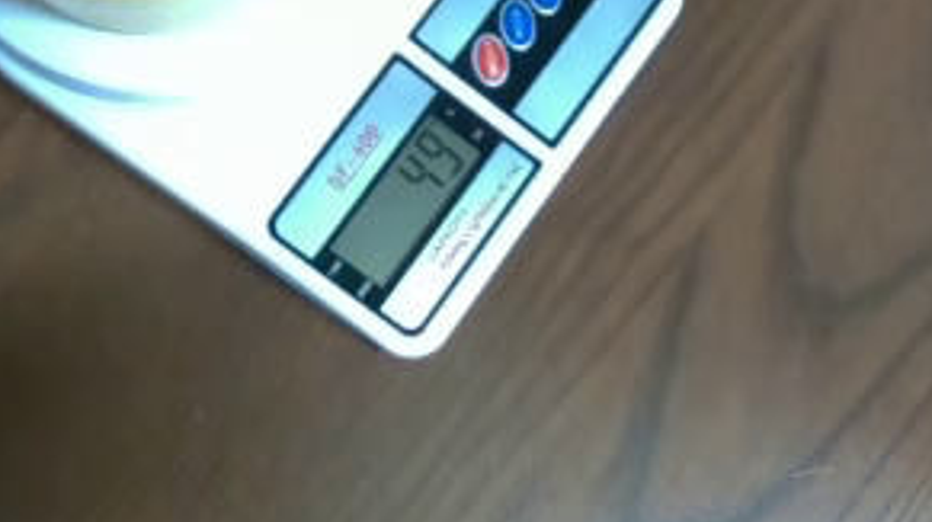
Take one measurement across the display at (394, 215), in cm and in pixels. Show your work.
Actual size: about 5.1 cm
Edges: (356, 267), (456, 133)
Size in pixels = sqrt((456 - 356)^2 + (267 - 133)^2) = 167 px
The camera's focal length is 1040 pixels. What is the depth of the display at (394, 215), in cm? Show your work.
Distance = focal length * actual size / size in pixels = 1040 * 5.1 / 167 = 31.8 cm
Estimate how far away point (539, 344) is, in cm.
32.5
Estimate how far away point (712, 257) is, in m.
0.33
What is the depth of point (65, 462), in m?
0.32
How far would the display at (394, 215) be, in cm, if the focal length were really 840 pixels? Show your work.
Distance = focal length * actual size / size in pixels = 840 * 5.1 / 167 = 25.7 cm
